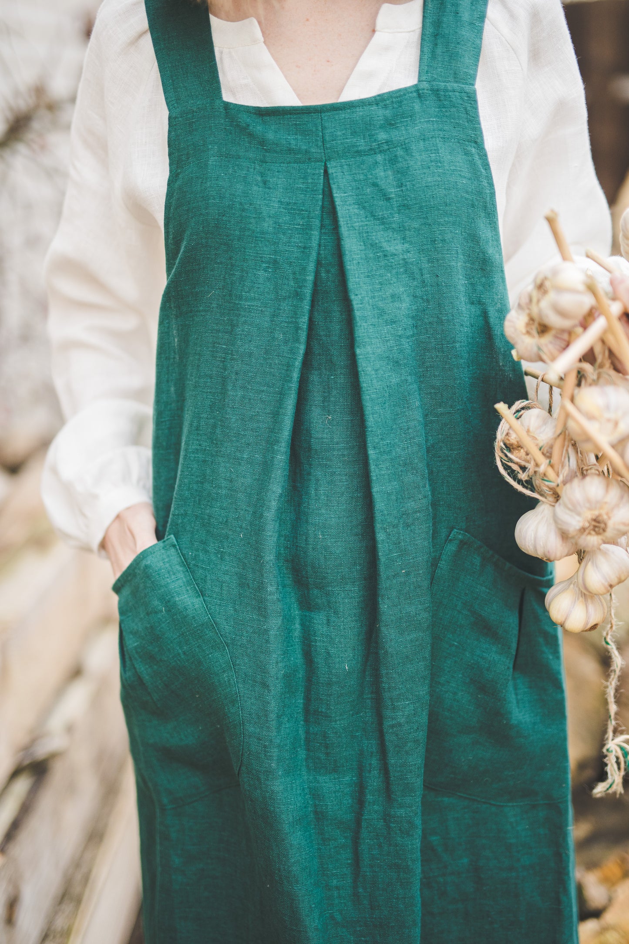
**Question:** What's the actual width across the garlic bulb at x=561, y=296 in metres? A rough figure will do. Format: JSON
**Answer:** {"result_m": 0.05}

**Question:** How far from the garlic bulb at x=561, y=296 is the apron patch pocket at x=494, y=682 in metres? A rough figure will do. Format: JSON
**Answer:** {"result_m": 0.42}

**Question:** How long would the apron patch pocket at x=494, y=682 be if I held it up to a ruler in metres? A rough figure will do. Format: JSON
**Answer:** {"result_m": 0.27}

**Question:** What distance separates the garlic bulb at x=561, y=296 from the camera in metres? A rough figure will do. Format: JSON
**Answer:** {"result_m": 0.64}

